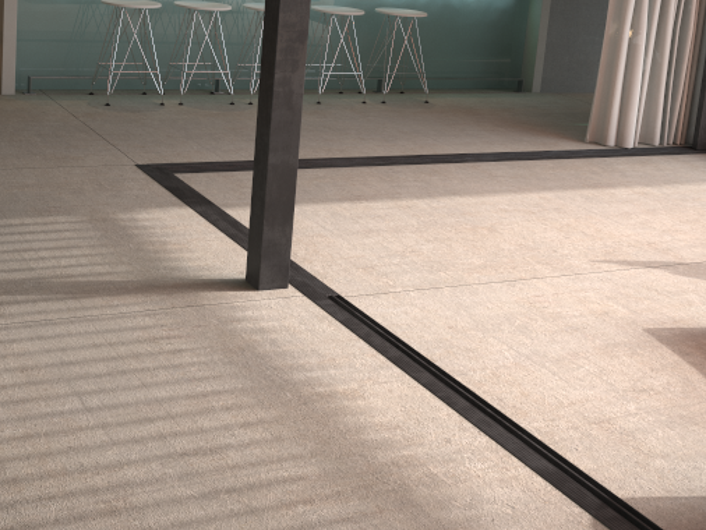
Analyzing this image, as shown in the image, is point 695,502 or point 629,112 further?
point 629,112

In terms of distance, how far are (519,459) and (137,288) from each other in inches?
66.7

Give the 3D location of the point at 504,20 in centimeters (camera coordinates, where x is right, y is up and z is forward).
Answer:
(117, 189, 938)

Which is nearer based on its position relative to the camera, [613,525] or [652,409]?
[613,525]

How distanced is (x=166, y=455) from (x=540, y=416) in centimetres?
115

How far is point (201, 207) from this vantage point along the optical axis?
5578 mm

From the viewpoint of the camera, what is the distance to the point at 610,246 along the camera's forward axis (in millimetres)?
5611

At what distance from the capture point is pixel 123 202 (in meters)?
5.55

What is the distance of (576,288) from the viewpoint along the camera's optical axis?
16.4 ft

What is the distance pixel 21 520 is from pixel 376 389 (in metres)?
1.22

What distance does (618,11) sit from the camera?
751cm

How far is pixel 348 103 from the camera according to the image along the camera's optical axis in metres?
8.37

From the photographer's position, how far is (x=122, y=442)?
334 centimetres

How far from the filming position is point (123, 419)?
3479mm

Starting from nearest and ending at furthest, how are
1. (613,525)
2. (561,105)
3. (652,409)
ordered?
(613,525), (652,409), (561,105)

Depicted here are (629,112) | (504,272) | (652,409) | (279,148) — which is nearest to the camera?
(652,409)

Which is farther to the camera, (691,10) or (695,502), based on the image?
(691,10)

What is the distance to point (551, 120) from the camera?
842 centimetres

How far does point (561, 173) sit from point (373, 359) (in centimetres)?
323

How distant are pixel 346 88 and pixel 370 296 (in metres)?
4.48

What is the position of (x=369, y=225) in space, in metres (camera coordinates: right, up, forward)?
(0.07, 0.18, 5.61)

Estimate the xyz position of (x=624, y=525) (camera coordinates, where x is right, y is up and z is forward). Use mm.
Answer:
(678, -646, 3129)

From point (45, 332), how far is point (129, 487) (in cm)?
106
